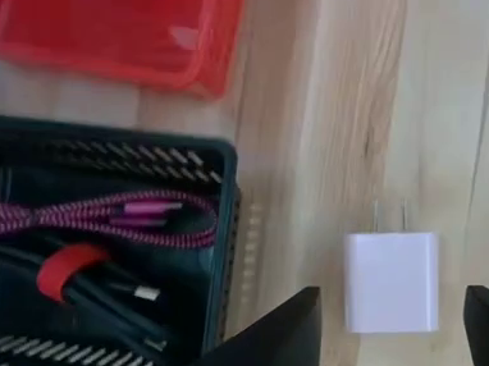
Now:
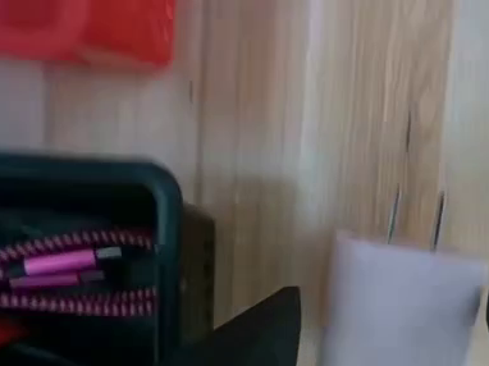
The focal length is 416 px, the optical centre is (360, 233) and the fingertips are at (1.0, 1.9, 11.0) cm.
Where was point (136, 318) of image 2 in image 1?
[194, 249]
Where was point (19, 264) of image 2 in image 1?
[120, 206]
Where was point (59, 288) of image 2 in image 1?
[138, 227]
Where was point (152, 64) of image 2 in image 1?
[212, 96]
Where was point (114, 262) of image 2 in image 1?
[177, 214]
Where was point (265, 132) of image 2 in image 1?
[277, 141]
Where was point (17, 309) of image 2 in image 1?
[113, 235]
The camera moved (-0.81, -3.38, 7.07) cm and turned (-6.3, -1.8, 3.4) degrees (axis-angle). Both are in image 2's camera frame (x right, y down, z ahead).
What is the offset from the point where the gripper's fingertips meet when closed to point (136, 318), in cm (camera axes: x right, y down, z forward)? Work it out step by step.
Same point in image 1: (194, 249)
Lens distortion: small
Without the rotation = (194, 249) rotated by (6.3, 1.8, -3.4) degrees = (209, 213)
Parallax in y = 213 - 318 = -105 px
Pixels from centre = 213 - 233 = -20 px
Depth = (focal length · move down - pixels from centre · move ahead) / parallax = (416 · (-3.38) - (-20) · 7.07) / (-105) = (-1406.08 - (-141.4)) / (-105) = -1264.68 / (-105) = 12.0 cm
Right of the camera = (x - centre x) · depth / focal length = (136 - 360) · 12.0 / 416 = -6.5 cm
Down from the camera = (y - centre y) · depth / focal length = (318 - 233) · 12.0 / 416 = 2.5 cm
Offset = (right, down, depth) - fingertips = (-6.5, 2.5, 12.0) - (1.0, 1.9, 11.0) = (-7.5, 0.6, 1.0) cm
Between the fingers? no
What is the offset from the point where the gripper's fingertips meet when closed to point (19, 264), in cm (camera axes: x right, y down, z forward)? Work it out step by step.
Same point in image 1: (120, 206)
Lens distortion: small
Without the rotation = (120, 206) rotated by (6.3, 1.8, -3.4) degrees = (132, 174)
Parallax in x = 132 - 19 = 113 px
Pixels from centre = 132 - 360 = -228 px
Depth = (focal length · move right - pixels from centre · move ahead) / parallax = (416 · (-0.81) - (-228) · 7.07) / 113 = (-336.96 - (-1611.96)) / 113 = 1275 / 113 = 11.3 cm
Right of the camera = (x - centre x) · depth / focal length = (19 - 360) · 11.3 / 416 = -9.3 cm
Down from the camera = (y - centre y) · depth / focal length = (264 - 233) · 11.3 / 416 = 0.8 cm
Offset = (right, down, depth) - fingertips = (-9.3, 0.8, 11.3) - (1.0, 1.9, 11.0) = (-10.3, -1.1, 0.3) cm
Between the fingers? no
